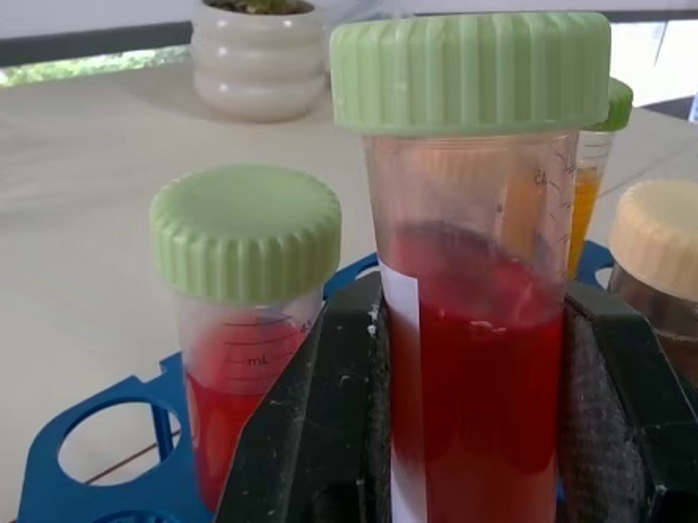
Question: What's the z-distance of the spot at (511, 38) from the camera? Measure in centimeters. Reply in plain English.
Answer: The spot at (511, 38) sits 6.4 cm from the camera.

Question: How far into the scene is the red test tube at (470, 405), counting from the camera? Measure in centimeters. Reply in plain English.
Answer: Along the camera's viewing axis, the red test tube at (470, 405) is 8.0 cm out.

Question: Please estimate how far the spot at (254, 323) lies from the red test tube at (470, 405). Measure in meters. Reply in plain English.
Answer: The 3D distance between the spot at (254, 323) and the red test tube at (470, 405) comes to 0.046 m.

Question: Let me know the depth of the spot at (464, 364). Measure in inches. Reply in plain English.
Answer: The spot at (464, 364) has a depth from the camera of 3.1 in.

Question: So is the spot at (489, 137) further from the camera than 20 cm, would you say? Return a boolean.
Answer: false

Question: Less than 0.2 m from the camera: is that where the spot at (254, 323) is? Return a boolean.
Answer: true

